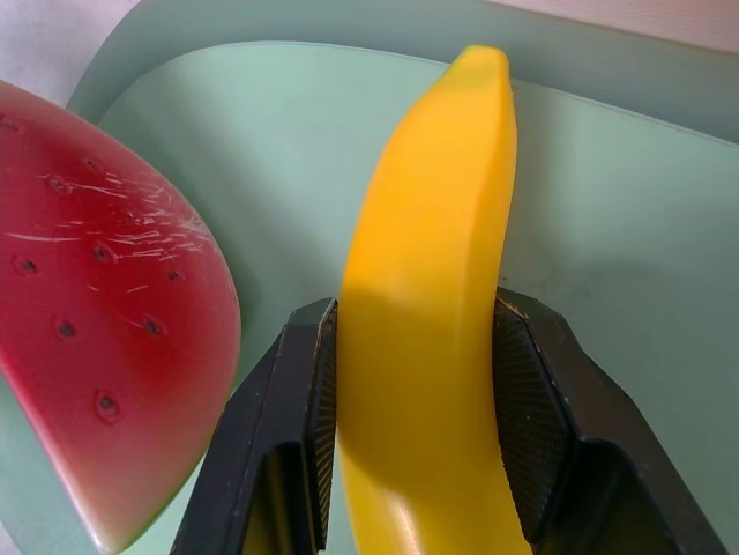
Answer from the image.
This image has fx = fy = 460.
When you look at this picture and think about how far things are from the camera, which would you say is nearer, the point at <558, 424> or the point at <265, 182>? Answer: Pretty sure it's the point at <558, 424>.
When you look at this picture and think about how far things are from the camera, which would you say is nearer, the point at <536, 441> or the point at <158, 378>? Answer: Pretty sure it's the point at <536, 441>.
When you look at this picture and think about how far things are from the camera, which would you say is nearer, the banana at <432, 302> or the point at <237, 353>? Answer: Pretty sure it's the banana at <432, 302>.
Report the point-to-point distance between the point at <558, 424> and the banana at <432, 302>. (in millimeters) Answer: The distance is about 28 millimeters.
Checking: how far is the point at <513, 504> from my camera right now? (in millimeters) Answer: I'd estimate 80 millimeters.
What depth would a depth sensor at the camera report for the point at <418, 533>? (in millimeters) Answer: It's 77 millimeters away.
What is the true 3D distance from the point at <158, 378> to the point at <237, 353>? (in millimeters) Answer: 25 millimeters
